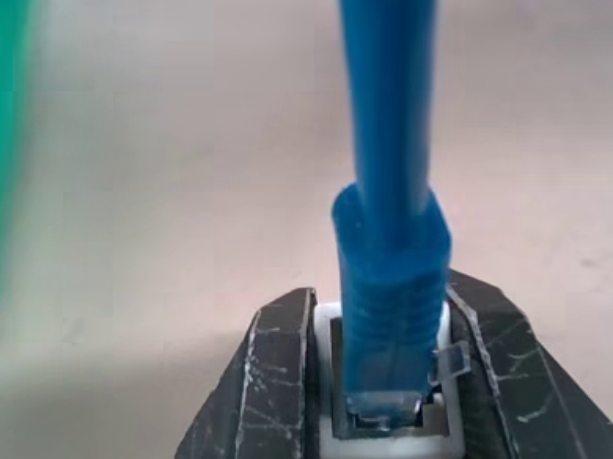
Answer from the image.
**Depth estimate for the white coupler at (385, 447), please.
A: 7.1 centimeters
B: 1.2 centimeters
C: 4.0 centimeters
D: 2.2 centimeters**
A

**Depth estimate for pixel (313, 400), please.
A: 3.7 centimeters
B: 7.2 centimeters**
B

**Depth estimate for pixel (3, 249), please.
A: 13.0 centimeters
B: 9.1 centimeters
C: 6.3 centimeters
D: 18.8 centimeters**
A

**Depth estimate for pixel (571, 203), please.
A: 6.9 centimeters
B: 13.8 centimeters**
B

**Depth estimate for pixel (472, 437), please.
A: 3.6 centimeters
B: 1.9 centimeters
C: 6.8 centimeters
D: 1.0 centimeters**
C

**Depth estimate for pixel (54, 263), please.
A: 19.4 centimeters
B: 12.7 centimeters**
B

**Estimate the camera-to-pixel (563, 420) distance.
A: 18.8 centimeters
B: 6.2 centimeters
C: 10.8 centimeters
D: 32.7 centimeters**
B

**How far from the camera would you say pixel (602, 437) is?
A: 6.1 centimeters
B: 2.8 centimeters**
A

